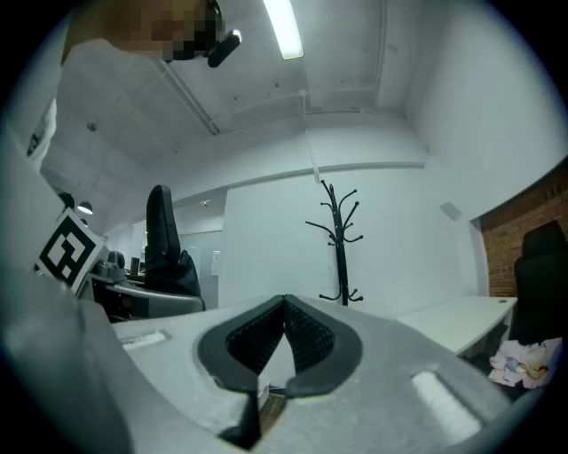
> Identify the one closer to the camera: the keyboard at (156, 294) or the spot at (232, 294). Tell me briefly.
I can't see the keyboard here.
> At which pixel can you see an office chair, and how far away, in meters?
(164, 244), 0.12 m
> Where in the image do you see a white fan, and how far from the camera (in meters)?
No white fan in view, so I can't say.
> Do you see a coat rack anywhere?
Yep.
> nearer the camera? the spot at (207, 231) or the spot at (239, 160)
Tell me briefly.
Going with the spot at (239, 160).
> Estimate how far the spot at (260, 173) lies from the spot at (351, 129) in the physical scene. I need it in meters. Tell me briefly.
My estimate is 1.33 m.
